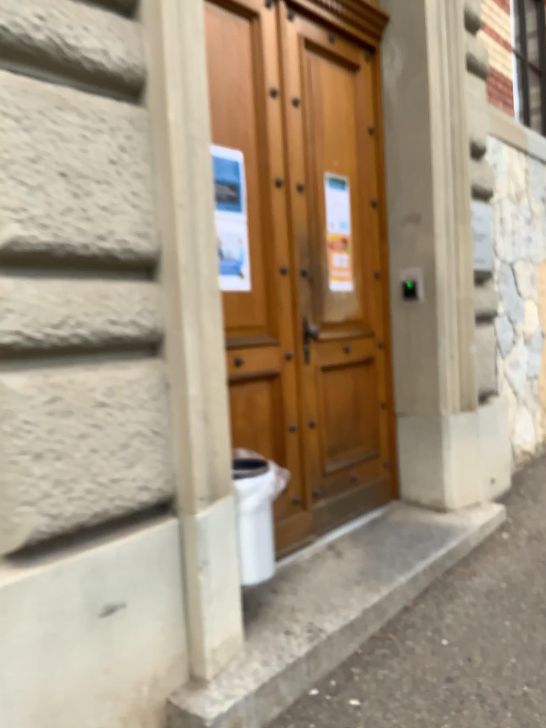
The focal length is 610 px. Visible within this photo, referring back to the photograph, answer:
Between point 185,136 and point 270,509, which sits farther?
point 270,509

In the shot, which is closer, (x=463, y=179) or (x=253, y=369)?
(x=253, y=369)

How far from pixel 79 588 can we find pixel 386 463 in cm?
226

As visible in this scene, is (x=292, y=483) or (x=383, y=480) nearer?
(x=292, y=483)

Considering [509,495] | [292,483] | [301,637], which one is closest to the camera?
[301,637]

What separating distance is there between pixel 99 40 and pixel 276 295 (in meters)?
1.39

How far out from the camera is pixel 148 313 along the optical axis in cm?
187

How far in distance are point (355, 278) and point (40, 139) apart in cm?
215

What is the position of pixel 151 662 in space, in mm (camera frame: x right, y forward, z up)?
(-368, 1867, -931)

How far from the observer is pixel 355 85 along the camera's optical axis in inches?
137

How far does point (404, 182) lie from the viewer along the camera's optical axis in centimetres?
348

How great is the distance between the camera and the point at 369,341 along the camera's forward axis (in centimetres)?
355

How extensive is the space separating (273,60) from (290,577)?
2.36m

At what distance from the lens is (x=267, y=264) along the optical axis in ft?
9.37

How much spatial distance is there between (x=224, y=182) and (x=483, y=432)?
2223mm

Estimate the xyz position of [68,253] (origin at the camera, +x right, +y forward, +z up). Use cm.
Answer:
(-57, 173, 29)

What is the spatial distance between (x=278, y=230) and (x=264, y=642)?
1.77 meters

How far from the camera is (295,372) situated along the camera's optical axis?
3.01m

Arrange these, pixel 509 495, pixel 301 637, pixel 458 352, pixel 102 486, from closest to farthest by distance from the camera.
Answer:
1. pixel 102 486
2. pixel 301 637
3. pixel 458 352
4. pixel 509 495

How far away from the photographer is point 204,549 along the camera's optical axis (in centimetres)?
200

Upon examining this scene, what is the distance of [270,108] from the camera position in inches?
113

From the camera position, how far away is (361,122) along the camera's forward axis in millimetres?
3516

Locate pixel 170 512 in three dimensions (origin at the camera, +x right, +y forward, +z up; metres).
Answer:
(-0.32, 1.93, -0.49)
